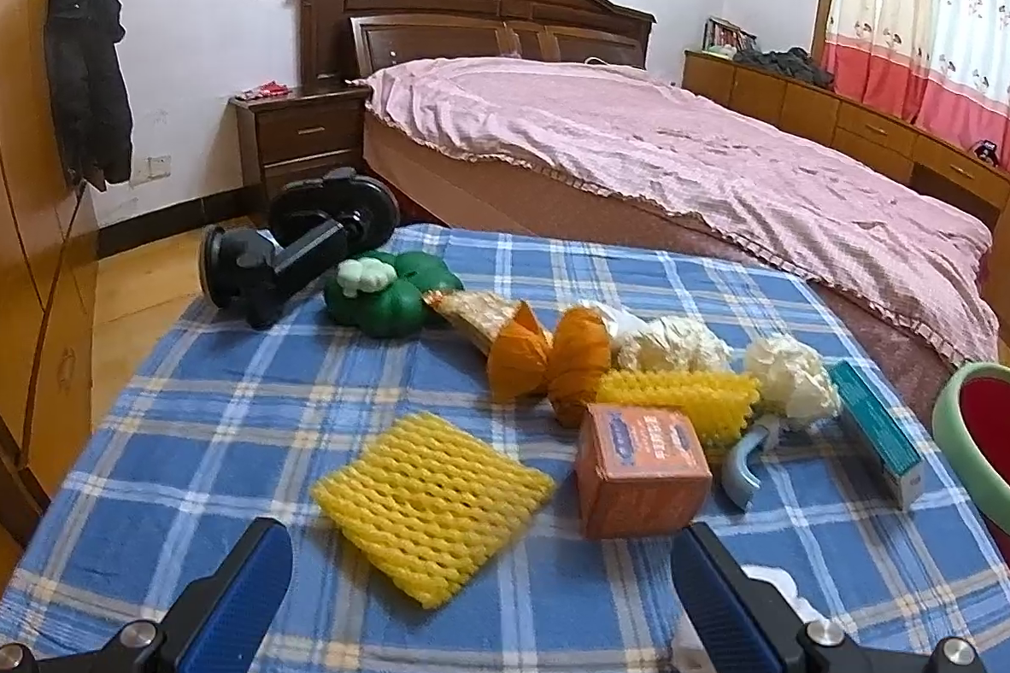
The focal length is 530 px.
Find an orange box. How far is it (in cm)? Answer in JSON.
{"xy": [644, 477], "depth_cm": 20.0}
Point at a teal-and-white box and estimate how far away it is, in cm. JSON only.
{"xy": [867, 419], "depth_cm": 24.3}
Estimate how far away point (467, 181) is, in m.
1.349
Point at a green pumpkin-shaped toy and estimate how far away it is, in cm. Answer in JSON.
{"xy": [393, 312], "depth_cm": 32.8}
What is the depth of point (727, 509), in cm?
24.1
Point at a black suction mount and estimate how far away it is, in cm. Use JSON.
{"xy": [341, 215], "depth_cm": 38.7}
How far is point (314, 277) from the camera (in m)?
0.362
